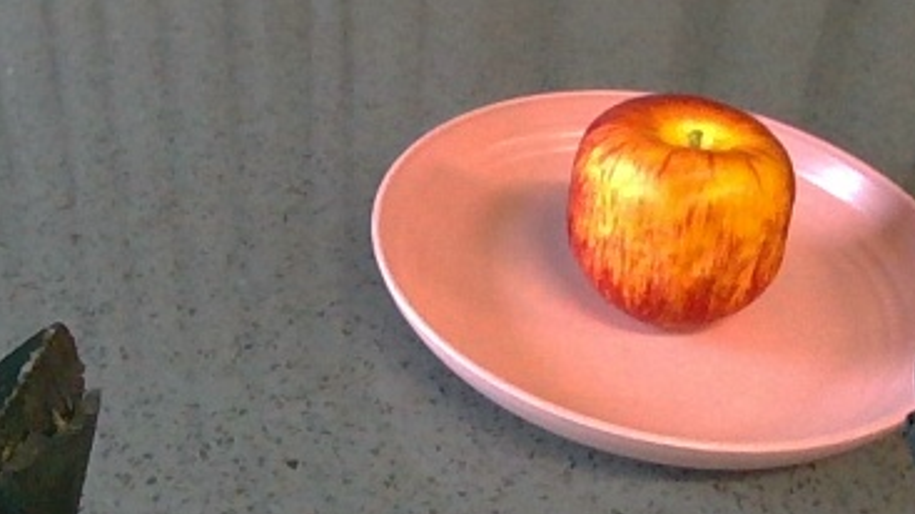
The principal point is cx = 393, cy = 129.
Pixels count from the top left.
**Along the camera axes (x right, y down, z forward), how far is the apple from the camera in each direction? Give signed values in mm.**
(84, 22, 290)

